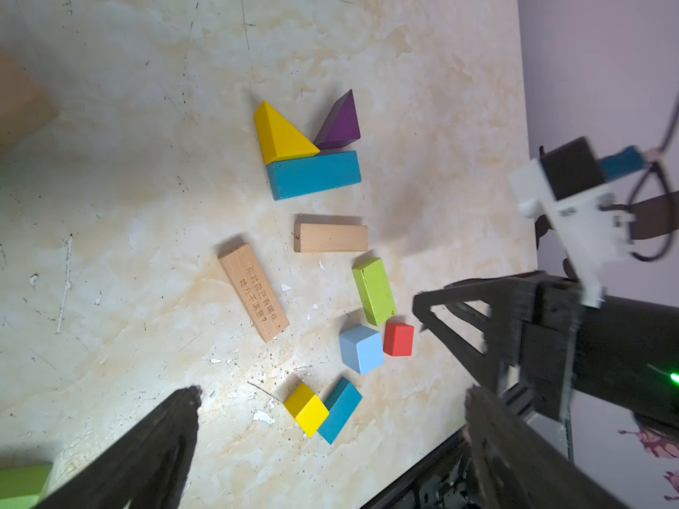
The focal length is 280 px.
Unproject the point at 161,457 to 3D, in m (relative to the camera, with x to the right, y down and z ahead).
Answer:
(-0.050, 0.053, 0.079)

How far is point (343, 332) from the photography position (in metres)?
0.29

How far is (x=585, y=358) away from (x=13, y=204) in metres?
0.34

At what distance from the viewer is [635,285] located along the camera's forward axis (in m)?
0.49

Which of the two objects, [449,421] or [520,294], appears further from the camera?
[449,421]

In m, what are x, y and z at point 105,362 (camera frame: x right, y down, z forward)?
(-0.157, 0.067, 0.185)

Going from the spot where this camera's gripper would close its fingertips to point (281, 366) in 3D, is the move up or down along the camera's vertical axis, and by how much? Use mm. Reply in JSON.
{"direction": "down", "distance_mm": 47}

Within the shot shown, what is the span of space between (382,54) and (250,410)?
0.36m

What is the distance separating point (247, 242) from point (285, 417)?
0.15 meters

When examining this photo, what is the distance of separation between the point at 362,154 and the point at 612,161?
194 mm

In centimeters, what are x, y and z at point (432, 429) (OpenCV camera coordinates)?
(11.7, 20.7, 37.3)

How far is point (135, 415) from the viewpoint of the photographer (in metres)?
0.20

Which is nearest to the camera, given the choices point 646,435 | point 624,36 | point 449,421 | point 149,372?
point 149,372

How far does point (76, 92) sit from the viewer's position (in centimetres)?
17.1

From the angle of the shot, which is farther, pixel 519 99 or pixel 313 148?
pixel 519 99

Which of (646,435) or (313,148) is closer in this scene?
(313,148)

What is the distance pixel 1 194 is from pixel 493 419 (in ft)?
0.86

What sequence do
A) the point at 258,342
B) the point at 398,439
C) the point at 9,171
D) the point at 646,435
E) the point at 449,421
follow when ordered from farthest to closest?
the point at 646,435 > the point at 449,421 > the point at 398,439 > the point at 258,342 > the point at 9,171

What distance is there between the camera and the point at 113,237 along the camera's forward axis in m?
0.18

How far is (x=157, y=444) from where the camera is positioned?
0.08 metres

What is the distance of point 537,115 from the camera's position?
53.6cm

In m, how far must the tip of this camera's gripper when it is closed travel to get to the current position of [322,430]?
0.20

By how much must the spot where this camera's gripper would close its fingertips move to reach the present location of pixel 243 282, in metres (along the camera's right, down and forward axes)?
(-0.072, -0.027, 0.125)

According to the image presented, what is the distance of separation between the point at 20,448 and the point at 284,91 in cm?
29.7

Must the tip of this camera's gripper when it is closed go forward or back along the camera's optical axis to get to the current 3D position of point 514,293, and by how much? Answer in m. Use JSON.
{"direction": "forward", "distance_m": 0.077}

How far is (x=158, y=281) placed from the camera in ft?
0.66

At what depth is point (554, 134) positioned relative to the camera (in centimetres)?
52.5
